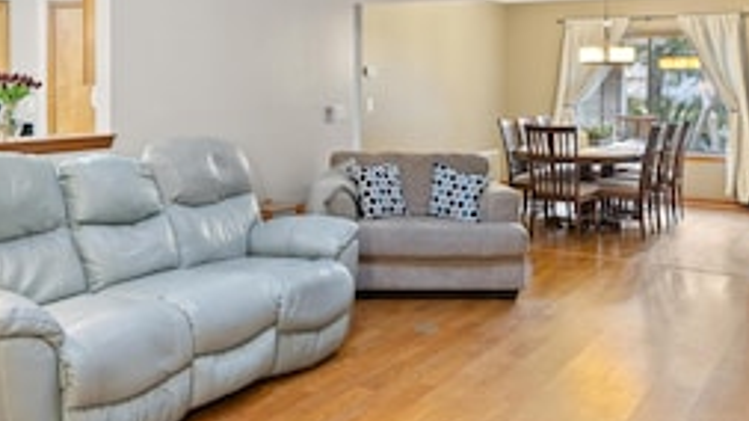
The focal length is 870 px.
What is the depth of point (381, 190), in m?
5.809
